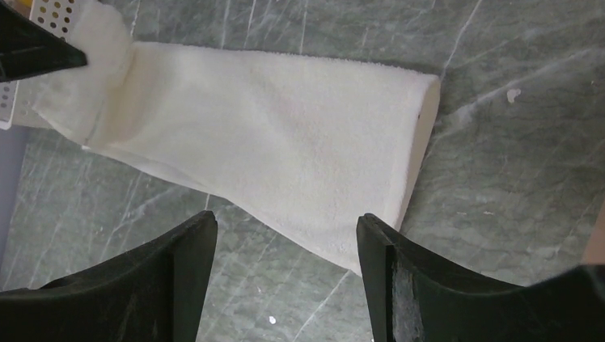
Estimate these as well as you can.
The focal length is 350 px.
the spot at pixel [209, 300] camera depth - 36.3 cm.
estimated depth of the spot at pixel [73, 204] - 53.4 cm.
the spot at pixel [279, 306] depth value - 31.7 cm.
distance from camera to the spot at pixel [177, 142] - 41.4 cm.
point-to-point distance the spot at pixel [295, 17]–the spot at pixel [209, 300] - 29.9 cm.
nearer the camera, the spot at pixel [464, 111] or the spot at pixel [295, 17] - The spot at pixel [464, 111].
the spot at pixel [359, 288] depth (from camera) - 27.9 cm.
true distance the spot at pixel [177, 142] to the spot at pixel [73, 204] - 25.4 cm.
